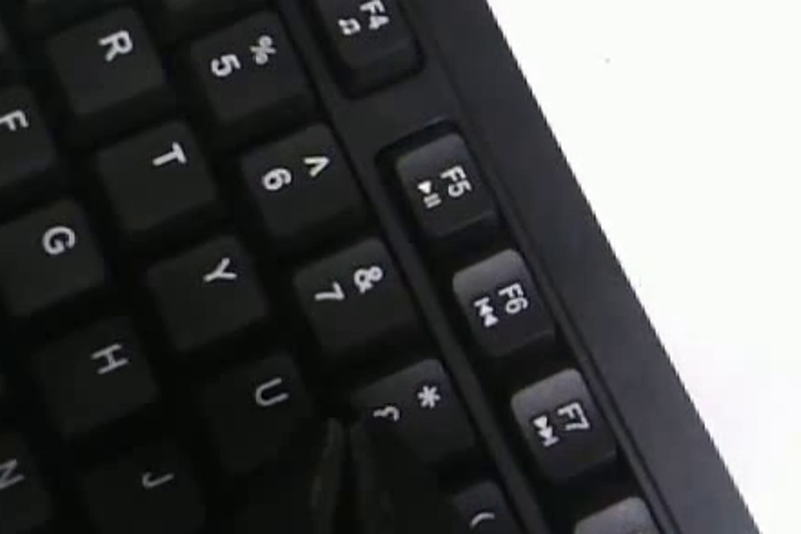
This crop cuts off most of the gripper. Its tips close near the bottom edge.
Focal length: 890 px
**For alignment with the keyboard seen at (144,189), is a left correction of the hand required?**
Yes.

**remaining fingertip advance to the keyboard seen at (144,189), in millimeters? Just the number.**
26

